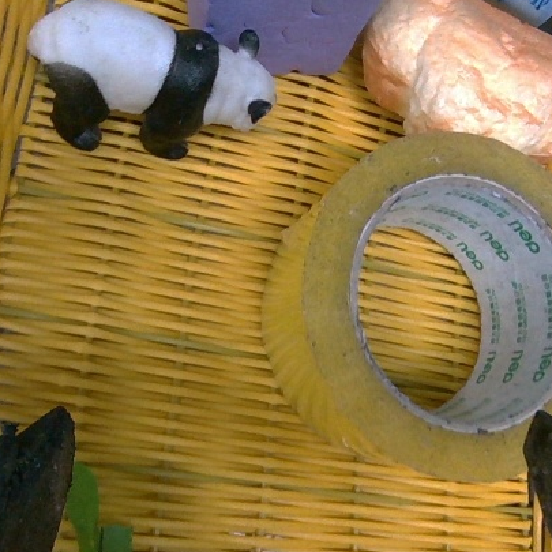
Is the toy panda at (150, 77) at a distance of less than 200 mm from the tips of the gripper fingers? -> Yes
